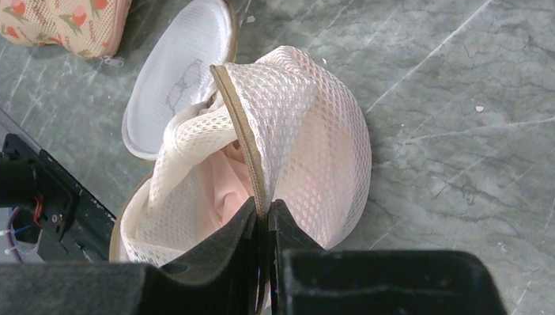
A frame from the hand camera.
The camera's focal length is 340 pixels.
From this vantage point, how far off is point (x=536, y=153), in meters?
Approximately 0.203 meters.
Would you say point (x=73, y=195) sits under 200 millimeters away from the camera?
no
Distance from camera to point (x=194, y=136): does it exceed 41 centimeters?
no
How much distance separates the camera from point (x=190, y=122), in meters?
Estimated at 0.218 meters.
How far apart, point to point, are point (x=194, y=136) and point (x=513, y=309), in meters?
Straight line: 0.221 meters.
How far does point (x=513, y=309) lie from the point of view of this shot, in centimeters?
It's roughly 20.5 centimeters from the lens.
